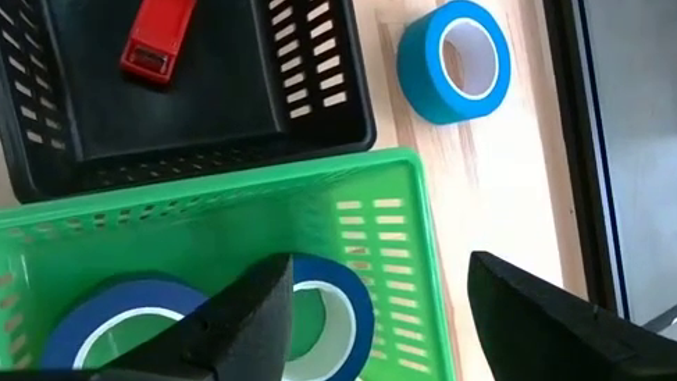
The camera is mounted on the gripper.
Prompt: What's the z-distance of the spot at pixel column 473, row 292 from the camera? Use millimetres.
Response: 101

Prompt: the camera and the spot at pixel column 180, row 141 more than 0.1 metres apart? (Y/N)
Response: Y

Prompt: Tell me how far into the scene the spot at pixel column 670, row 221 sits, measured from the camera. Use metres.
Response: 1.988

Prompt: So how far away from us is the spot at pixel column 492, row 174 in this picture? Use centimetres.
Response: 27.2

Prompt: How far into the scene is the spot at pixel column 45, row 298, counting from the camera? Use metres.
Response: 0.158

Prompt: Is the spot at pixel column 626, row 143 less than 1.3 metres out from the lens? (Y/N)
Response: N

